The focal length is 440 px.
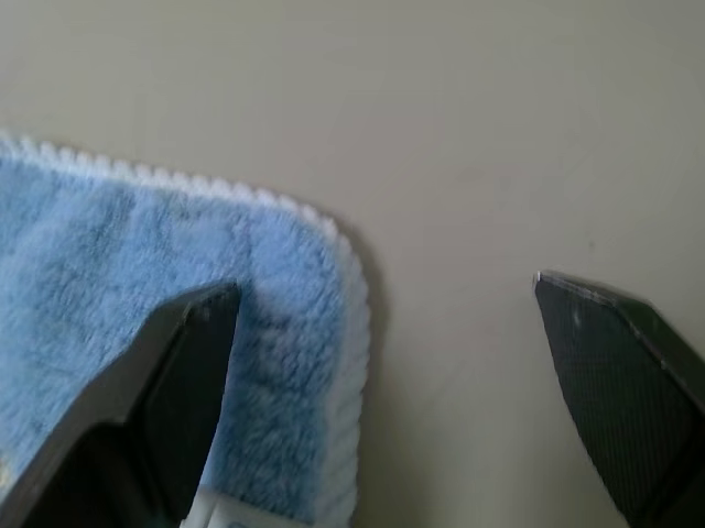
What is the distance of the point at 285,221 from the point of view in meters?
0.105

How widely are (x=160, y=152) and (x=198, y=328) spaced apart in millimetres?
70

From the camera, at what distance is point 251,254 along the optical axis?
0.104 metres

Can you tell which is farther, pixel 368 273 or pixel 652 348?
pixel 368 273

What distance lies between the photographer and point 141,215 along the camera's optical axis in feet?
0.363

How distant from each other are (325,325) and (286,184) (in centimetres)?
4.1

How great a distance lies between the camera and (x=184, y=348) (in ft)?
0.222

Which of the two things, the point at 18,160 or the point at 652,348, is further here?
the point at 18,160

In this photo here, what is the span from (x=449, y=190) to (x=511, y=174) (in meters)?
0.017

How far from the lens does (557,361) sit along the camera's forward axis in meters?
0.087

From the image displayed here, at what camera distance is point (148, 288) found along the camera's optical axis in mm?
104

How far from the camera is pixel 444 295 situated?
105 mm

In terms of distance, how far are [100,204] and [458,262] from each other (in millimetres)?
94

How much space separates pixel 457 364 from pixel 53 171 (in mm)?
120

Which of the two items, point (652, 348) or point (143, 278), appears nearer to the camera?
point (652, 348)

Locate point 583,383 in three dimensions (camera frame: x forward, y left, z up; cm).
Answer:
(8.0, -4.4, -2.2)

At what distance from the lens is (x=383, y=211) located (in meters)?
0.112

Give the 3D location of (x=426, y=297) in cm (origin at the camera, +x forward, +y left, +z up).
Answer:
(10.5, -1.9, -0.8)

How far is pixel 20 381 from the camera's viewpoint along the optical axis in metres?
0.099

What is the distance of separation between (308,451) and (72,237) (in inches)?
3.14

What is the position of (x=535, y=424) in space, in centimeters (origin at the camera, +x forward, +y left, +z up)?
(9.1, -4.0, -3.4)
